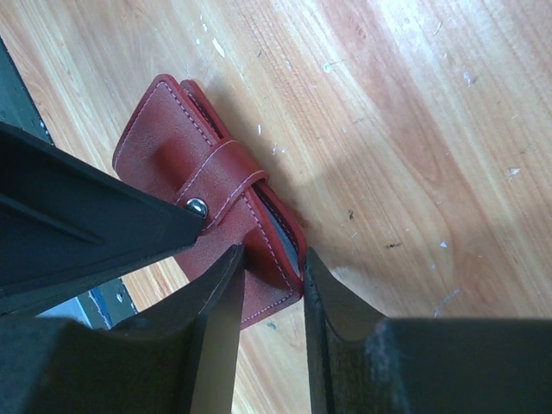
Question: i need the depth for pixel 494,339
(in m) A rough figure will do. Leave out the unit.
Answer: 0.03

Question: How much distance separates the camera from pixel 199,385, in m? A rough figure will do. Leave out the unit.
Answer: 0.07

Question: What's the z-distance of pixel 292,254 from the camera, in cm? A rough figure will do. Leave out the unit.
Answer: 15

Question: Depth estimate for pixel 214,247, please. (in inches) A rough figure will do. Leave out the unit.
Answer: 6

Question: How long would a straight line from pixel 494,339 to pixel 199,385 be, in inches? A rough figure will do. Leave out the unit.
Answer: 2

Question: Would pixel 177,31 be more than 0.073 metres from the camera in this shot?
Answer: Yes

